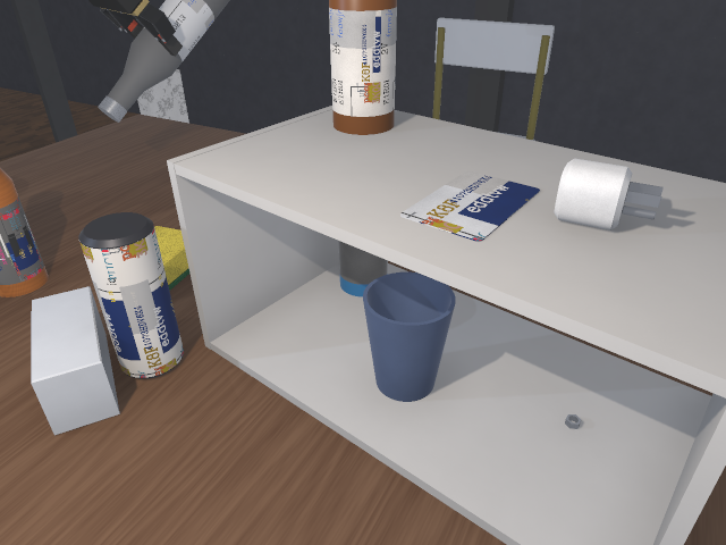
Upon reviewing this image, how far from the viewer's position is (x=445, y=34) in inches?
80.10

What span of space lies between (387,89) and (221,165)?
0.480 feet

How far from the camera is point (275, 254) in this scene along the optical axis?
521 mm

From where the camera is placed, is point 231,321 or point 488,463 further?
point 231,321

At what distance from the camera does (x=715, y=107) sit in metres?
2.253

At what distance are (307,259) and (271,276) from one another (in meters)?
0.050

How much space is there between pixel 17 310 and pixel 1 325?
0.024 metres

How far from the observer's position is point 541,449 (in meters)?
0.391

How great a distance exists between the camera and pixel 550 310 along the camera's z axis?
248mm

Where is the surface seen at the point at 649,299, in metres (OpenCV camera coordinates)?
(0.132, 0.012, 0.254)

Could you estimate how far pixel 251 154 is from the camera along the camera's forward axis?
1.364 ft

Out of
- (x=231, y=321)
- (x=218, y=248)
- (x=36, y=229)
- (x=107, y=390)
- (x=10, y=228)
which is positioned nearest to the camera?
(x=107, y=390)

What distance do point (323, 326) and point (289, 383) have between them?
78mm

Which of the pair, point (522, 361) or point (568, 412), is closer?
point (568, 412)

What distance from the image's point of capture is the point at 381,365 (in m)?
0.416

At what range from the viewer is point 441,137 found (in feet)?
1.460

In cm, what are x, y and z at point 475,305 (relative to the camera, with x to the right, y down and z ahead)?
(11.0, 3.3, 53.7)
